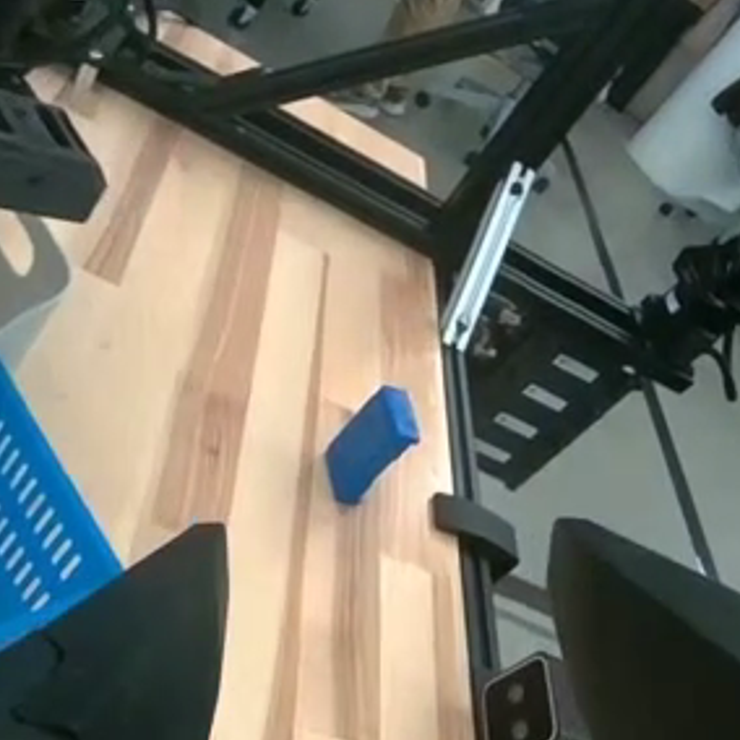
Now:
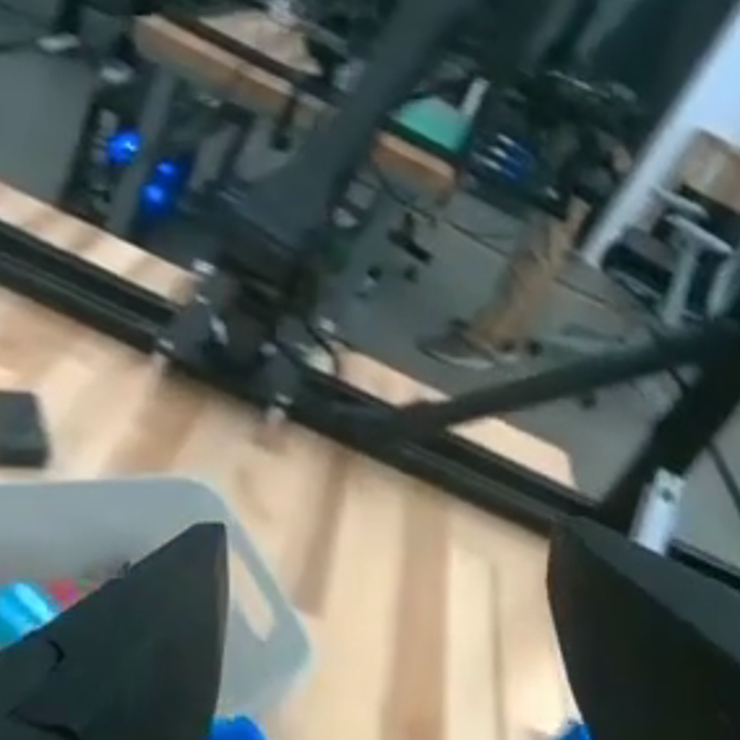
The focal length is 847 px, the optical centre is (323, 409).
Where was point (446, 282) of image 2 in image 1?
[336, 21]
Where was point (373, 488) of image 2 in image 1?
[199, 167]
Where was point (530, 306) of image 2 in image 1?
hidden
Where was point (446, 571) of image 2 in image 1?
[272, 257]
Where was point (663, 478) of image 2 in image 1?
[515, 172]
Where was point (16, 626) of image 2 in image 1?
out of view
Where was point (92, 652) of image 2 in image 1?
on the gripper
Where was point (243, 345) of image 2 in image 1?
out of view
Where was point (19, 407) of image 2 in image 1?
out of view
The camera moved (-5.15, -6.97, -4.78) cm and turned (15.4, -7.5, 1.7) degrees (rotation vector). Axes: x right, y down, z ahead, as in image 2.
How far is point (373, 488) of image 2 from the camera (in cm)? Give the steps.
In image 1: (199, 167)
Lens distortion: small
Corrected for the turn = (199, 167) rotated by (-15.4, 7.5, -1.7) degrees = (310, 404)
Shift in y = 404 - 488 = -84 px
Pixels from centre = 404 - 409 = -5 px
Depth = (focal length · move down - pixels from centre · move ahead) / shift = (847 · (-6.97) - (-5) · (-4.78)) / (-84) = (-5903.59 - 23.9) / (-84) = -5927.49 / (-84) = 70.6 cm
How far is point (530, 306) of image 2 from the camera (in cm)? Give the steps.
In image 1: hidden, so can't triangulate
Estimated depth ≈ 337.7 cm
